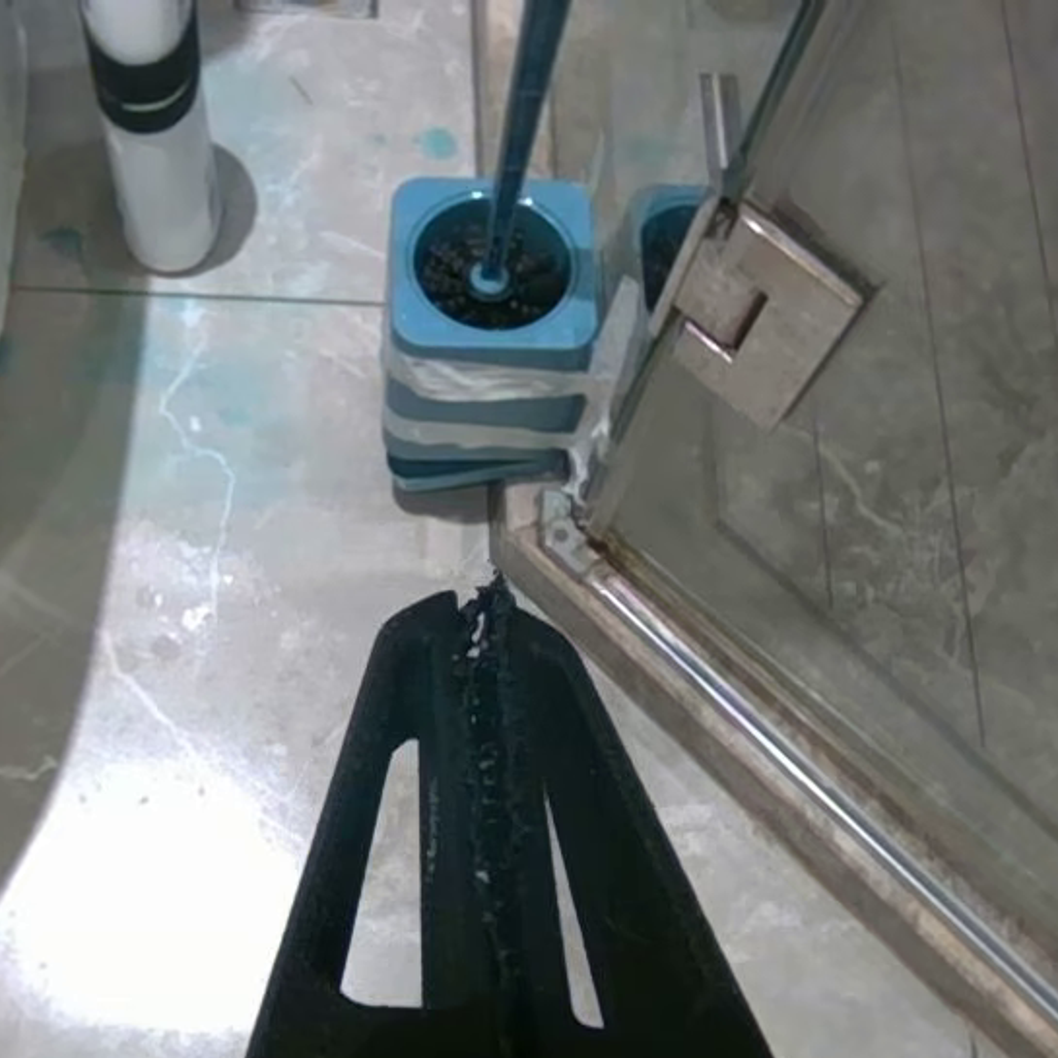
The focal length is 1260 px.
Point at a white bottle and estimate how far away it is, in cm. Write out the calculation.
Pixel: (148, 171)
Edges: (107, 139), (205, 125)
Size in pixels = √((205 − 107)² + (139 − 125)²) = 99 px
Actual size ≈ 5.3 cm
Distance = focal length × actual size / size in pixels = 1260 × 5.3 / 99 = 67.5 cm
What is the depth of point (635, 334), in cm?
53.7
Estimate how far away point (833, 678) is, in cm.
58.6
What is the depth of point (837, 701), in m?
0.598
